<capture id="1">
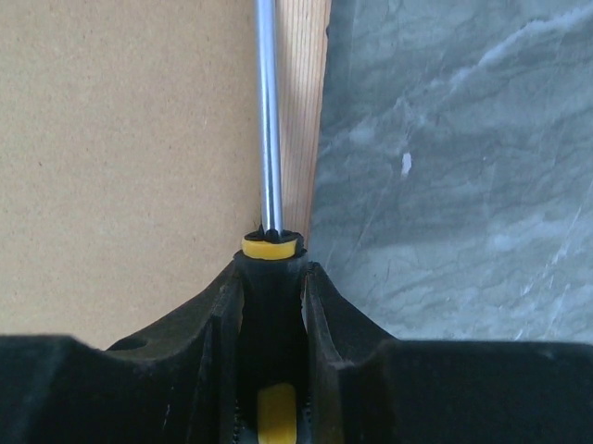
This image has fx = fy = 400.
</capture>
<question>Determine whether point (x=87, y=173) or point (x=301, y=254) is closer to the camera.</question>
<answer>point (x=301, y=254)</answer>
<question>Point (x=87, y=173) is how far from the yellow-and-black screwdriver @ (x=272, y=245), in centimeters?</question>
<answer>8.1 cm</answer>
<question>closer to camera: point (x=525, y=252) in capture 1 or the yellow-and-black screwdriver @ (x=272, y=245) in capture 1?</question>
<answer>the yellow-and-black screwdriver @ (x=272, y=245) in capture 1</answer>
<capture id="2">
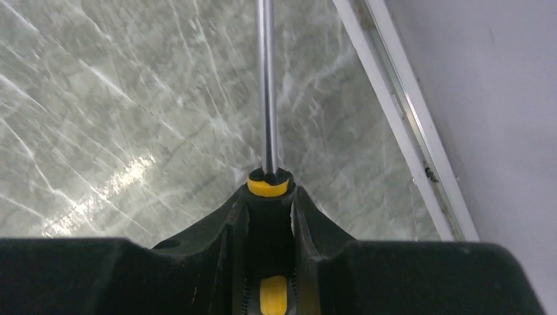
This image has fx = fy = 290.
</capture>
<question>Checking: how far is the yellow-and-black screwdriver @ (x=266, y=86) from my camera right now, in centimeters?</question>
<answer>10.9 cm</answer>
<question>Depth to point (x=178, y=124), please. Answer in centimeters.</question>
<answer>14.2 cm</answer>
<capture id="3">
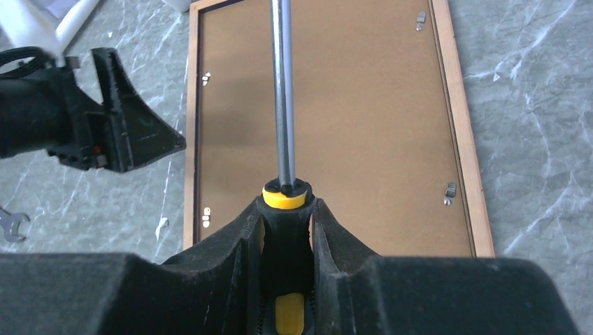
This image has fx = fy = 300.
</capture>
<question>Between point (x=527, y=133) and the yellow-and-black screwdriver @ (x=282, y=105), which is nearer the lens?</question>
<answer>the yellow-and-black screwdriver @ (x=282, y=105)</answer>
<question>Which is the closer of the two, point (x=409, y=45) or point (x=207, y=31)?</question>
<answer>point (x=409, y=45)</answer>
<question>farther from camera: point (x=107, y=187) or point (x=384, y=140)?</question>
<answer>point (x=107, y=187)</answer>
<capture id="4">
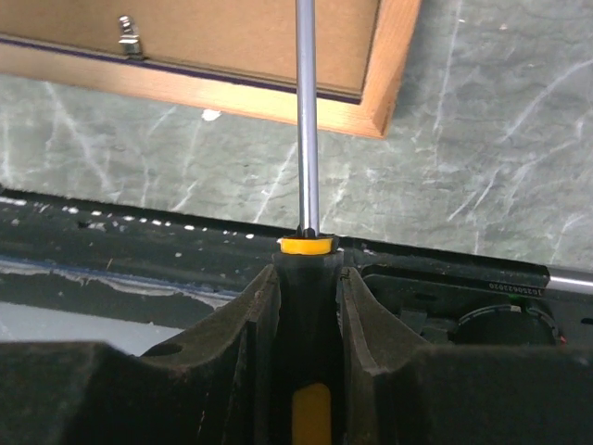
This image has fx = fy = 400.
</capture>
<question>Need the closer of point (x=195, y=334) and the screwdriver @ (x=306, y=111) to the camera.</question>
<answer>point (x=195, y=334)</answer>
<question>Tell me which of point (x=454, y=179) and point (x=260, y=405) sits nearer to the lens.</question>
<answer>point (x=260, y=405)</answer>
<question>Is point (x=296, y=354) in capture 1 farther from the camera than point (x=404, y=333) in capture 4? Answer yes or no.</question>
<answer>yes</answer>
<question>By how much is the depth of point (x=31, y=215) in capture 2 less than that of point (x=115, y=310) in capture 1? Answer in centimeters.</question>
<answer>3.9 cm</answer>
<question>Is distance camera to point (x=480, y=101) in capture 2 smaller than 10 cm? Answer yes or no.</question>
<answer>no</answer>
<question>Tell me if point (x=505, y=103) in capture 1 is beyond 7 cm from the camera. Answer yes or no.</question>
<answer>yes</answer>
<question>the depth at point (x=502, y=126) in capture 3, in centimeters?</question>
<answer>30.3 cm</answer>
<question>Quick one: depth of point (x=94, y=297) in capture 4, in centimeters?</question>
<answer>33.4 cm</answer>
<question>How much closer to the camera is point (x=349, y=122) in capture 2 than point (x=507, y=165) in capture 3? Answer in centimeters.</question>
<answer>13.5 cm</answer>
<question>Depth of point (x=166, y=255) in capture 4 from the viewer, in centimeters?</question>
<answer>29.3 cm</answer>
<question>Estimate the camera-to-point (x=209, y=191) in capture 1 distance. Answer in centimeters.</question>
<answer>15.0 cm</answer>
